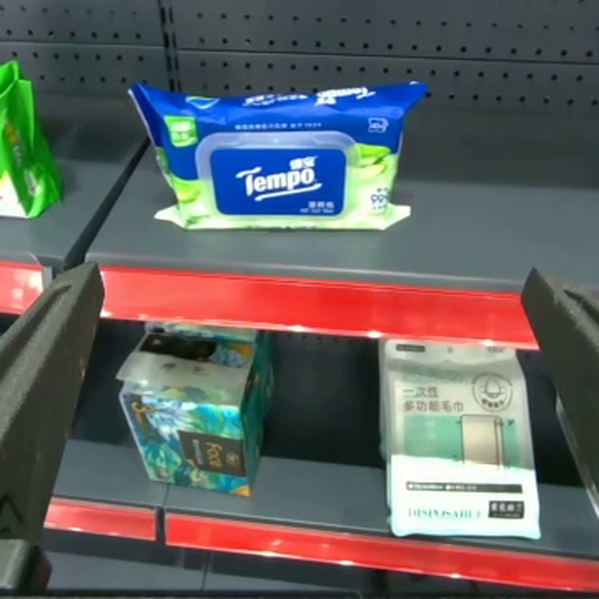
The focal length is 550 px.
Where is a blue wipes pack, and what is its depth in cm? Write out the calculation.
Position in the image: (278, 160)
Edges: (157, 157), (398, 156)
Size in pixels = sqrt((398 - 157)^2 + (157 - 156)^2) = 241 px
Actual size ≈ 17.7 cm
Distance from the camera = focal length * actual size / size in pixels = 550 * 17.7 / 241 = 40.4 cm
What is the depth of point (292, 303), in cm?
40.3
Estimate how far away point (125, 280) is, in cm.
41.6
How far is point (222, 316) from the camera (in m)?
0.41
